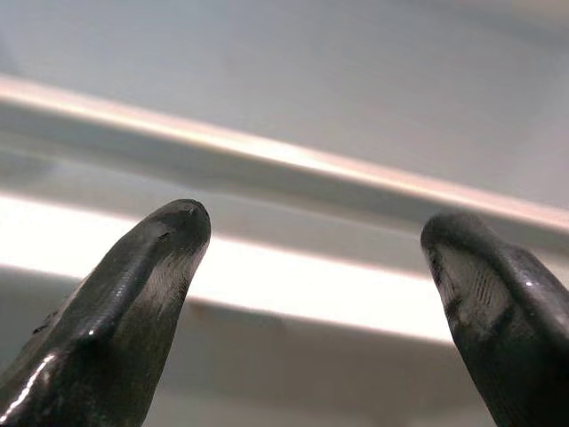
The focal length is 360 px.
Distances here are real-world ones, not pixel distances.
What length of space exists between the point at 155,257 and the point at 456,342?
0.240 feet

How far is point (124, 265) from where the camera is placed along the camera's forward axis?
2.60 inches

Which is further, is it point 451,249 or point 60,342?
point 451,249

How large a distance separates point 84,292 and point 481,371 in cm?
8.0

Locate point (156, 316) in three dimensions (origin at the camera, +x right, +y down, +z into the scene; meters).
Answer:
(-0.025, 0.021, 0.070)

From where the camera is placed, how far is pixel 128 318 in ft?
0.198

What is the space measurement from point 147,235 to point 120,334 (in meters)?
0.022

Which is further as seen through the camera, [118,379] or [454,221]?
[454,221]

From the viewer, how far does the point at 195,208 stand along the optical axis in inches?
3.64

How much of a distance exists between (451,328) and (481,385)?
16 mm

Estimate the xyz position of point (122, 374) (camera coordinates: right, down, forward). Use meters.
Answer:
(-0.028, 0.029, 0.061)

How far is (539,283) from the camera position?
64mm

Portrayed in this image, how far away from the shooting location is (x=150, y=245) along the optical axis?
2.78 inches

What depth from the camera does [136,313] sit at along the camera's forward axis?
2.46 inches

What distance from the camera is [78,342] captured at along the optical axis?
0.180 feet

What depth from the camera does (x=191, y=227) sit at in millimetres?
89

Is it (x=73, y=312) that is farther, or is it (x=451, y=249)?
(x=451, y=249)

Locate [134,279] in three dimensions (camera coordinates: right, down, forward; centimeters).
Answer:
(-2.6, 1.2, 6.4)

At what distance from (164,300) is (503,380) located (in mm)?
68

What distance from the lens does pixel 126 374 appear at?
0.062 meters
